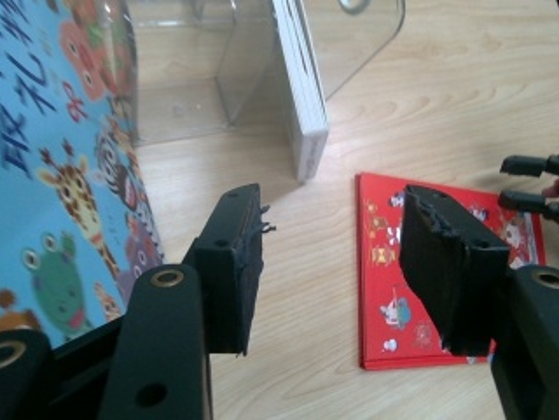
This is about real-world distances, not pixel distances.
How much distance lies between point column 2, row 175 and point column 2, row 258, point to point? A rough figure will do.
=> 3 cm
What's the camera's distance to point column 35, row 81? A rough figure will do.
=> 17 cm
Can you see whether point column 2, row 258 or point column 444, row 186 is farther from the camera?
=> point column 444, row 186
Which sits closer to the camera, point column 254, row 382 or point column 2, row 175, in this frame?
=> point column 2, row 175
